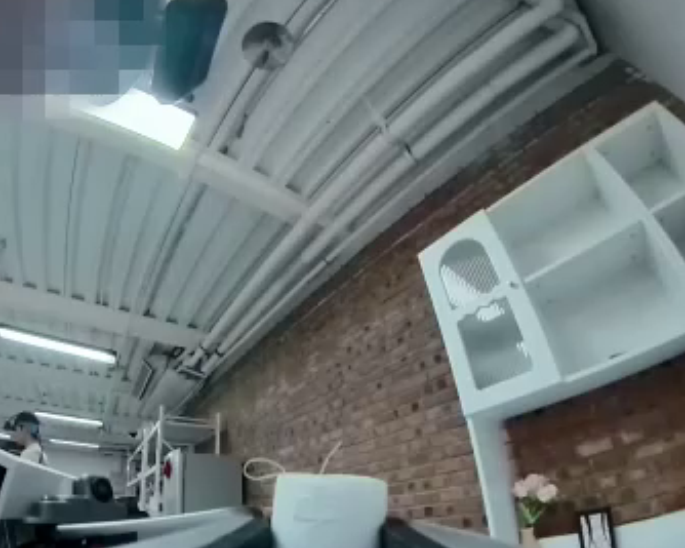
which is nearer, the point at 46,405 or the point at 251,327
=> The point at 251,327.
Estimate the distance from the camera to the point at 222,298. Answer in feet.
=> ~10.1 feet.
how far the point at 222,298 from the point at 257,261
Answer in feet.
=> ~2.2 feet.
